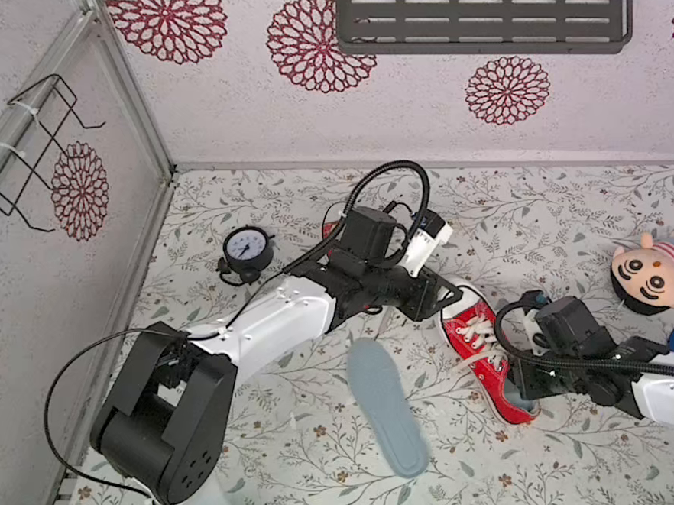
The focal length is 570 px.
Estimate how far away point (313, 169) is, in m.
1.235
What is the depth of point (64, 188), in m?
0.932
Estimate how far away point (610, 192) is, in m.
1.197
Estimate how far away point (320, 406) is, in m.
0.903
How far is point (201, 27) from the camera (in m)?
1.024
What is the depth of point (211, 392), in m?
0.459
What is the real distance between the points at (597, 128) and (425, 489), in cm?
80.3
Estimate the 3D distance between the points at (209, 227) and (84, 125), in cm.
31.4
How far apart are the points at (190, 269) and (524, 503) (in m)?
0.706
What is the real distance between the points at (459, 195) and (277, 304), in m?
0.663
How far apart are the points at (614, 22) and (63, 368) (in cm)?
91.6
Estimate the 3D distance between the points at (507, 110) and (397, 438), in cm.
68.7
